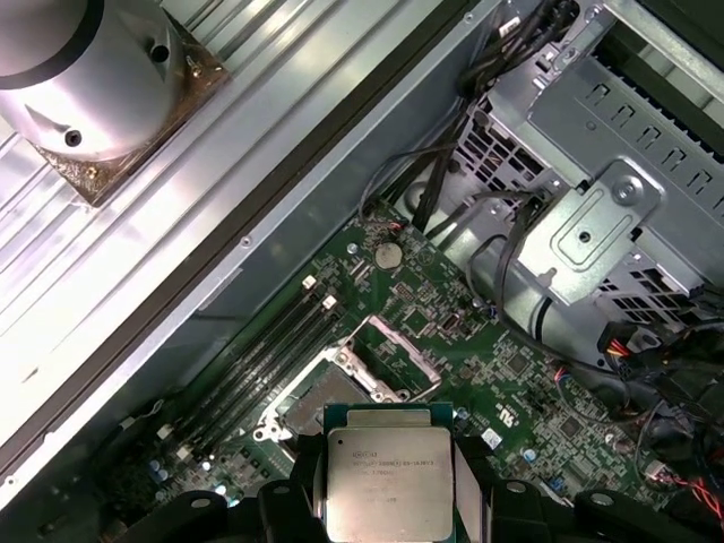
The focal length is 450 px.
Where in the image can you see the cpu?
(387, 481)

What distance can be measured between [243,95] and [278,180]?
0.749ft

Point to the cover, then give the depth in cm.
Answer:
(396,343), 32.8 cm

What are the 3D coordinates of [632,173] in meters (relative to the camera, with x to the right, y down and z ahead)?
(0.154, -0.059, 0.253)

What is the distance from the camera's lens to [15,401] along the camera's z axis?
361 millimetres

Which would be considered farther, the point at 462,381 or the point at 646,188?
the point at 462,381

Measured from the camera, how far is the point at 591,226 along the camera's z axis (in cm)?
25.1

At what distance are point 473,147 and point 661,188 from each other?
11.6 cm

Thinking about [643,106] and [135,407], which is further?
[135,407]

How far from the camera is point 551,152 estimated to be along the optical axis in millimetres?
257

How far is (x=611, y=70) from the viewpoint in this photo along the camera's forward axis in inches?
10.15

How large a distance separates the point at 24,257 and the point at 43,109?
13.9cm

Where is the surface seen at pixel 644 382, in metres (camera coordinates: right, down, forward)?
(0.185, 0.069, 0.291)

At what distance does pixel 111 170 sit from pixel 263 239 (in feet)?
0.828

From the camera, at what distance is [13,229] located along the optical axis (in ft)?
1.232

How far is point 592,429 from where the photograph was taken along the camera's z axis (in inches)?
12.59

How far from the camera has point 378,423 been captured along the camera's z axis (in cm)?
15.1

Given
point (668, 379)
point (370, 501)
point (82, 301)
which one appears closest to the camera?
point (370, 501)

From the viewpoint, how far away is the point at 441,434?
0.148m
